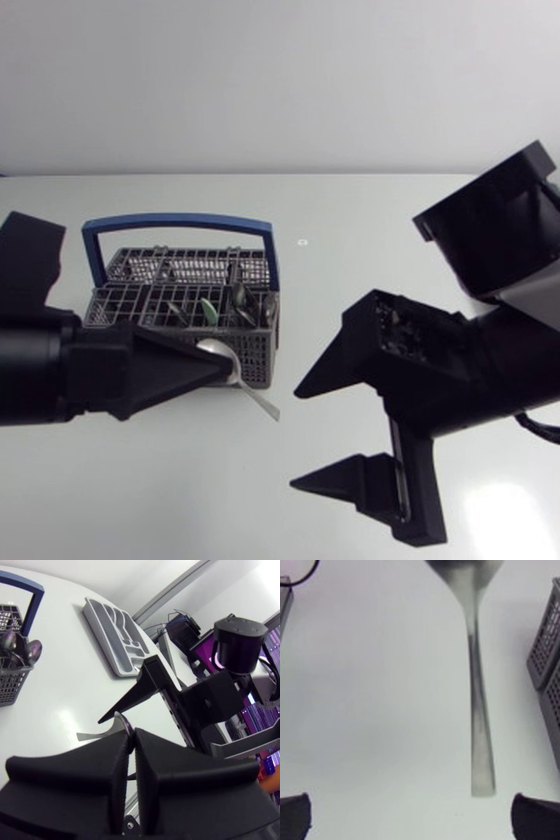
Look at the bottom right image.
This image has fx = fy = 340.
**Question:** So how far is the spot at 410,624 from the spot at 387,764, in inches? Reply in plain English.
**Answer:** Around 8 inches, point to point.

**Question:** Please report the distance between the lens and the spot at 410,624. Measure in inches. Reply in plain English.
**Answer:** About 17 inches from the camera.

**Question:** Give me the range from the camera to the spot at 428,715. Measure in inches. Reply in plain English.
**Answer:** Roughly 13 inches.

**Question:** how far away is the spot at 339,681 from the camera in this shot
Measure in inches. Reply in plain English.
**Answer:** Estimated at 14 inches.

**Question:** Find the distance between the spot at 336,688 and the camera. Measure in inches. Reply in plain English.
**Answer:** About 14 inches.

